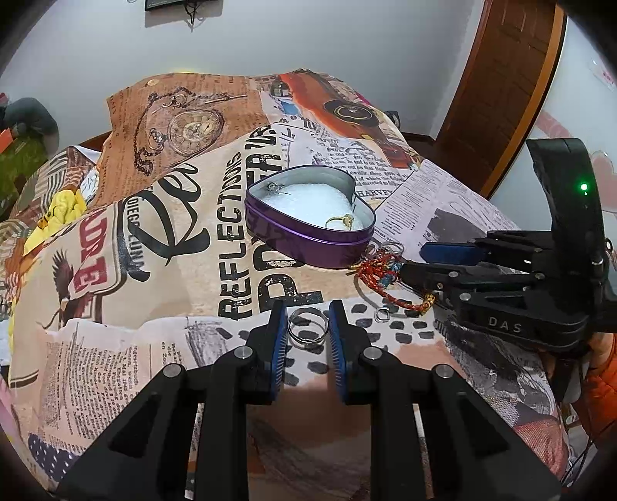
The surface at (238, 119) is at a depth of 420 millimeters.
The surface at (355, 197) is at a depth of 196 millimeters.
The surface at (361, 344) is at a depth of 87 millimeters.
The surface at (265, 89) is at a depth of 607 millimeters.
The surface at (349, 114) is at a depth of 583 millimeters.
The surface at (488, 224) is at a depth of 255 millimeters.
